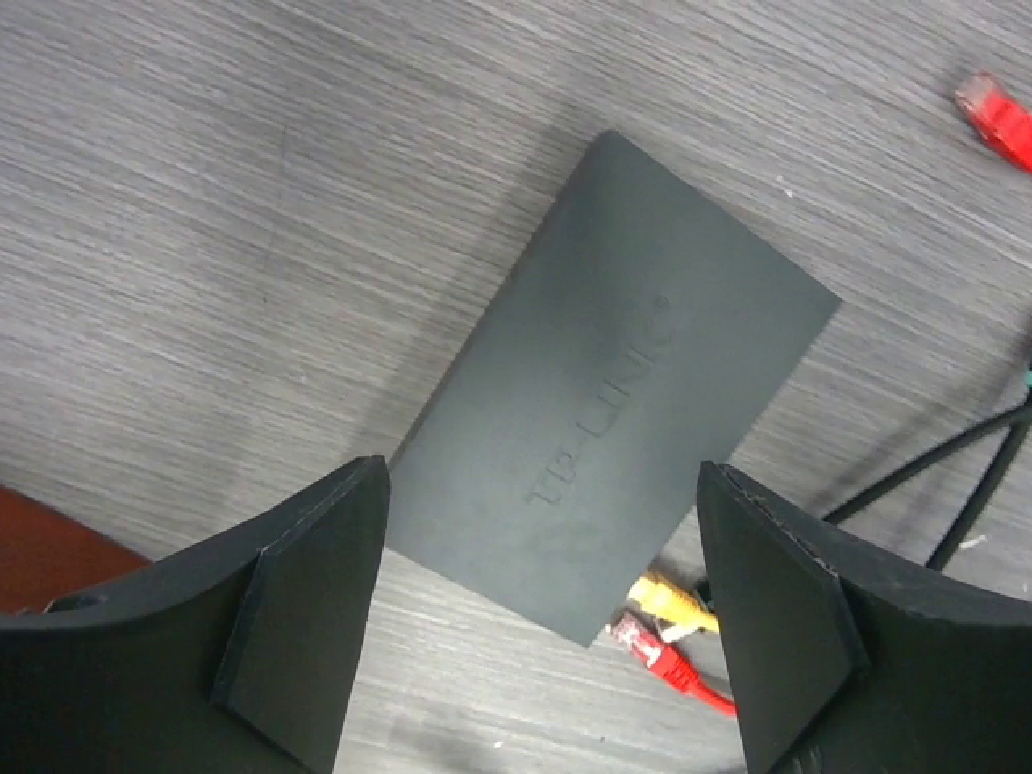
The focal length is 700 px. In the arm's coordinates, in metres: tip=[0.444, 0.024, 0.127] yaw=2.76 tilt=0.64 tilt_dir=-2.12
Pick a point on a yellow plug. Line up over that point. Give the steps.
Yellow plug: pixel (655, 595)
Where the gripper would land: (509, 382)
Offset right in the image ≈ 0.056 m
Offset up in the image ≈ -0.089 m
Image right, in the arm's axes = (cos(yaw), sin(yaw)) = (cos(2.76), sin(2.76)) = (-0.928, 0.372)
Image up, in the arm's axes = (-sin(yaw), cos(yaw)) = (-0.372, -0.928)
Move = offset right × image right + offset up × image up = 0.056 × (-0.928, 0.372) + (-0.089) × (-0.372, -0.928) = (-0.019, 0.103) m
Goal = tip + move = (0.444, 0.024) + (-0.019, 0.103) = (0.425, 0.127) m
Distance to move = √((-0.019)² + 0.103²) = 0.105 m
Lined up already (within 0.02 m)? 0.105 ≥ 0.02, so no
